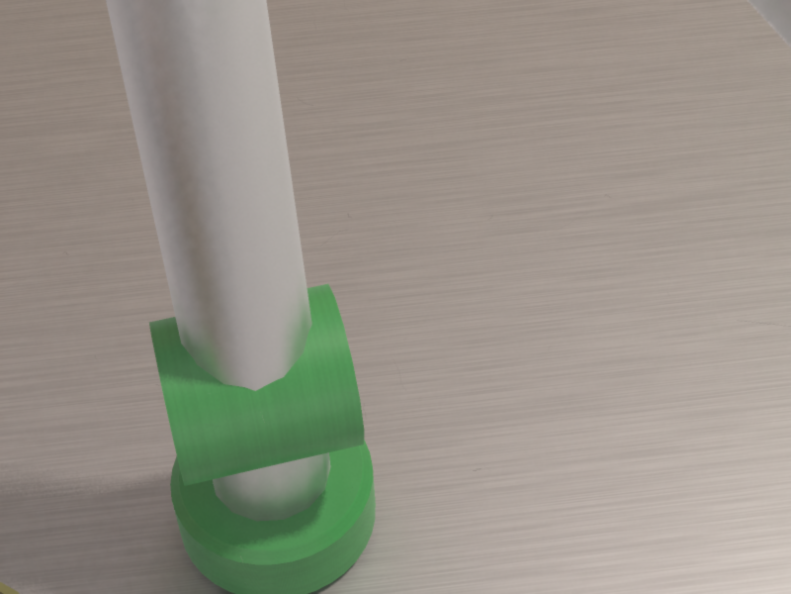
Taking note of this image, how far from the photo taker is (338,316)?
1.771 feet

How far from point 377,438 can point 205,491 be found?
0.089 m

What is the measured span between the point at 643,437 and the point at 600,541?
0.183ft

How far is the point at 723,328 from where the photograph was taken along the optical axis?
0.687 meters

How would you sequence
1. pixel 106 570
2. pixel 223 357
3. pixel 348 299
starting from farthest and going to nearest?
pixel 348 299 → pixel 106 570 → pixel 223 357

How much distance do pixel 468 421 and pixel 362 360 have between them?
0.190ft

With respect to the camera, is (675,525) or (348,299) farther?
(348,299)

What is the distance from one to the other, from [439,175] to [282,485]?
0.236 meters

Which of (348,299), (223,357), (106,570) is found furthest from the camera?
(348,299)

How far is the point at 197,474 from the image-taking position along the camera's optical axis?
541 millimetres

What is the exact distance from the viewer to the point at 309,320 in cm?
53.5

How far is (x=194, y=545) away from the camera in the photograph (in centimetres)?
59.4

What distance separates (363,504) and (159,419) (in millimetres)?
117

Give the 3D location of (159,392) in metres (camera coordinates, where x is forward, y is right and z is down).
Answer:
(0.673, -0.105, 0.042)

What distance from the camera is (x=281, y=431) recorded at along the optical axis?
0.535m

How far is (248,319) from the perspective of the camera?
0.508m

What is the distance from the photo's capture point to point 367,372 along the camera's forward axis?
2.221 feet

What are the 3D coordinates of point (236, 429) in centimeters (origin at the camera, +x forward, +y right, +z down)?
(53.0, -5.6, 4.6)

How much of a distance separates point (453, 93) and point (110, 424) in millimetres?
260

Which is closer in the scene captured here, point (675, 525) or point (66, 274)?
point (675, 525)

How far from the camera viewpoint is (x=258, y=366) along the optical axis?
52.2 centimetres

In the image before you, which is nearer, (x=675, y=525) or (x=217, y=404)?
(x=217, y=404)

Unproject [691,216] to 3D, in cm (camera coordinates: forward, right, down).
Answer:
(73.3, 14.3, -3.9)
